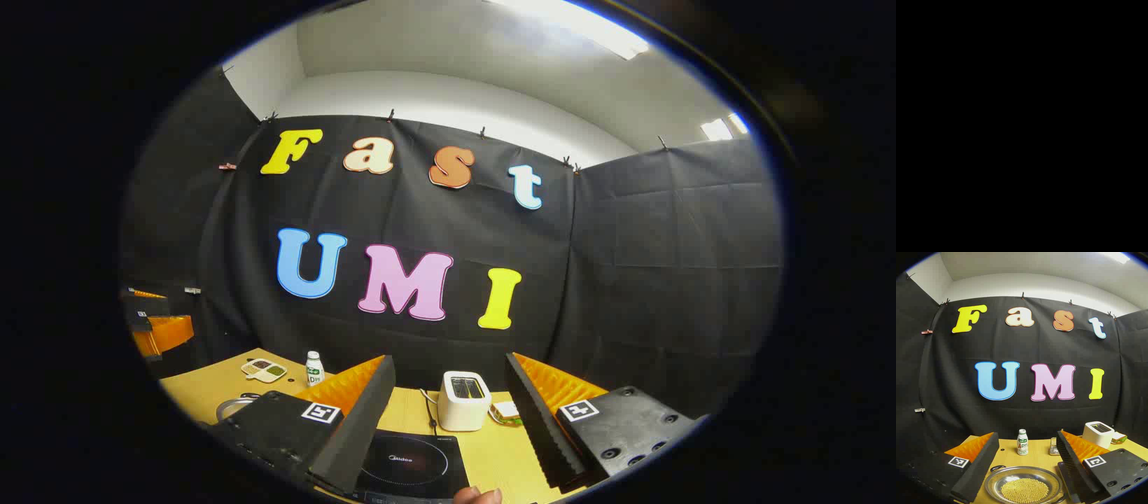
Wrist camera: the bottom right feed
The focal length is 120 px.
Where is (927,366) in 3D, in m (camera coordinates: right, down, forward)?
(-0.801, -0.105, 0.792)

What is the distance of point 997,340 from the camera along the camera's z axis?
89.1 centimetres

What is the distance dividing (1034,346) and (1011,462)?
2.962 ft

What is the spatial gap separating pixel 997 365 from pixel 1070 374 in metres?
0.56

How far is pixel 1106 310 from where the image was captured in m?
1.01

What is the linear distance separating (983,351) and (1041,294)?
3.136 feet

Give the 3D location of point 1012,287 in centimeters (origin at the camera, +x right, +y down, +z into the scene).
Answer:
(-12.3, -117.8, 100.2)

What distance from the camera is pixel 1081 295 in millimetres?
1048

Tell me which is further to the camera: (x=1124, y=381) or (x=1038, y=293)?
(x=1038, y=293)

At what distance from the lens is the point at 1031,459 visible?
526 millimetres

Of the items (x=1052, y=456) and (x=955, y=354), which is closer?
(x=1052, y=456)

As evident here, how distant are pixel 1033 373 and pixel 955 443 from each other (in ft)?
3.13

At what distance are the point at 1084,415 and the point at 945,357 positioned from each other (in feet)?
4.18

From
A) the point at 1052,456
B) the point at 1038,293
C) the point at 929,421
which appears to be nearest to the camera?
the point at 1052,456

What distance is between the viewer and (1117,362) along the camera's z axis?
2.965 feet

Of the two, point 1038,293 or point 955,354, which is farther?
point 1038,293

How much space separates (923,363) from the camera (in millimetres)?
775

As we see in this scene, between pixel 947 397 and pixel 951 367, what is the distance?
27.1 cm

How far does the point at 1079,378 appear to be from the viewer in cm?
88.6

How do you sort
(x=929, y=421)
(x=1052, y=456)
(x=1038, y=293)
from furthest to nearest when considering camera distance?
(x=1038, y=293) → (x=929, y=421) → (x=1052, y=456)

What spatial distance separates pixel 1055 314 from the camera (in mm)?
952

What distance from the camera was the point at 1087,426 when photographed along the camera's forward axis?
0.60 m

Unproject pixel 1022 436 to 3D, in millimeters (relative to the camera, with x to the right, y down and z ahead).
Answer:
(-2, 355, 573)
